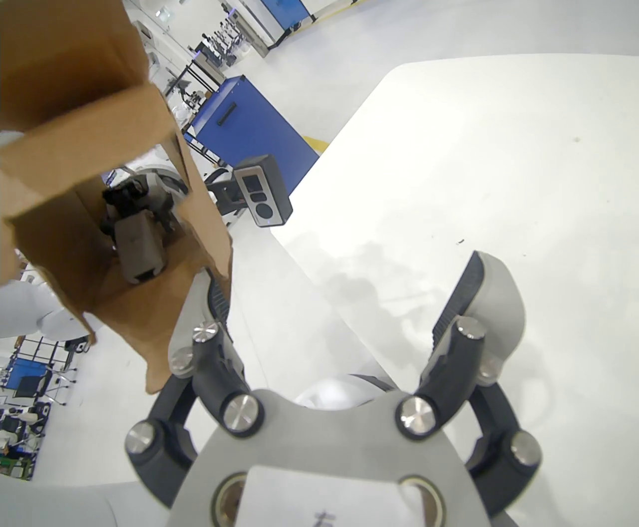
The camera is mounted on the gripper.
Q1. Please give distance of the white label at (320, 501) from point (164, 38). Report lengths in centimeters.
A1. Around 732.4 centimeters.

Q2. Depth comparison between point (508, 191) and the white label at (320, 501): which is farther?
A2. The farther one is point (508, 191).

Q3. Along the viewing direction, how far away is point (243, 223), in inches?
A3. Depth: 92.1 inches.

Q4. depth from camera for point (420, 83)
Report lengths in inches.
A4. 22.6 inches.

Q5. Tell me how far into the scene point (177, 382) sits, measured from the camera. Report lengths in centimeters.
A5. It's about 7.6 centimeters away.

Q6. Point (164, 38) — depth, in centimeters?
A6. 463.6 centimeters.

